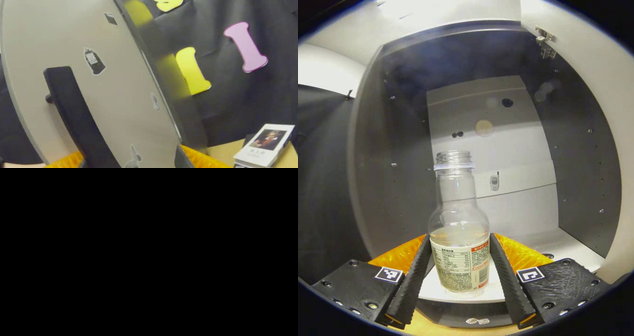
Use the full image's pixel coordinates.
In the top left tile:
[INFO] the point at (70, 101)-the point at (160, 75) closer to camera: The point at (70, 101)
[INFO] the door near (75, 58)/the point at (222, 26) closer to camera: The door near (75, 58)
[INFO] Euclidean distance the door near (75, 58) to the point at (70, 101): 9.7 cm
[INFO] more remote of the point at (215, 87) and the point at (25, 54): The point at (215, 87)
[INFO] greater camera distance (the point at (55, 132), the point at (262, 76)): The point at (262, 76)
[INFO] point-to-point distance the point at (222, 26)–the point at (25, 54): 85.8 cm
